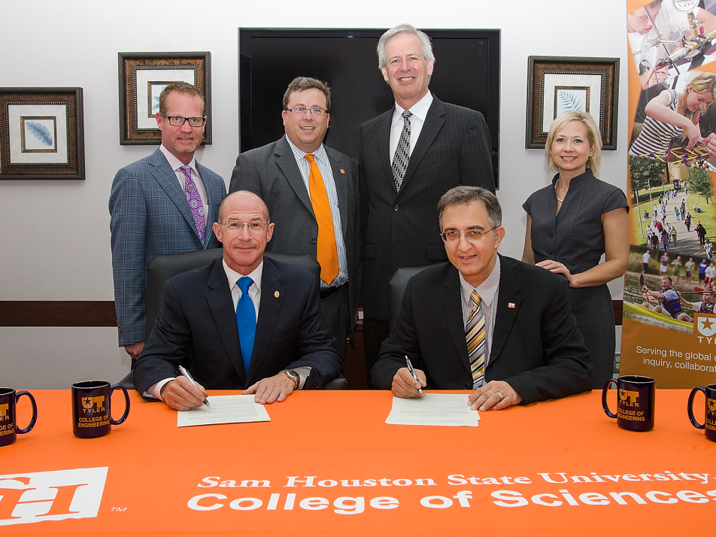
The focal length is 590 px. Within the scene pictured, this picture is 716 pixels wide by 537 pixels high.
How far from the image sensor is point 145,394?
1.62 metres

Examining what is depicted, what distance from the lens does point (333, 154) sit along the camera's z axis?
2882 mm

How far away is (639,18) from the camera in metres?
3.06

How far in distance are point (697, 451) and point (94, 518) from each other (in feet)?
3.84

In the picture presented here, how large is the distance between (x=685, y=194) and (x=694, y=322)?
2.08 feet

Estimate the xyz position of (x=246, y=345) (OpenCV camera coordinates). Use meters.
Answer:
(-0.38, 0.26, 2.01)

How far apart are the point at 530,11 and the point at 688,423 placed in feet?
9.58

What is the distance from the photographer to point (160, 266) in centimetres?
210

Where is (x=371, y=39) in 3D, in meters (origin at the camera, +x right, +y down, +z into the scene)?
(0.08, -1.36, 3.50)

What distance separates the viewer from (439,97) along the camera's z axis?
352cm

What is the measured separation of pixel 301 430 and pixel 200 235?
4.63 ft

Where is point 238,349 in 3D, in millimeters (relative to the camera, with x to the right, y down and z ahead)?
(-397, 269, 1967)

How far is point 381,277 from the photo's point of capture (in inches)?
107

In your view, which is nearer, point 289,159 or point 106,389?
point 106,389

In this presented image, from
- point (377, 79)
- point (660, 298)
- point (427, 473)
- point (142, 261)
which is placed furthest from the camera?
point (377, 79)

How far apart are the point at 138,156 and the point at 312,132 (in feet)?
4.78

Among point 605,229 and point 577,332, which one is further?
point 605,229

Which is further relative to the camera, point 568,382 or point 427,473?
point 568,382

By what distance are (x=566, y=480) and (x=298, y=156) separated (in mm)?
2014

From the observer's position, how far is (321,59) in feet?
11.5

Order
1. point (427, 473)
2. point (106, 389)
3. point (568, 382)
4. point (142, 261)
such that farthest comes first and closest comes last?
point (142, 261), point (568, 382), point (106, 389), point (427, 473)

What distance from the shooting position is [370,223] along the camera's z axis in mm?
2755

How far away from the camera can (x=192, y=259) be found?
2147 mm
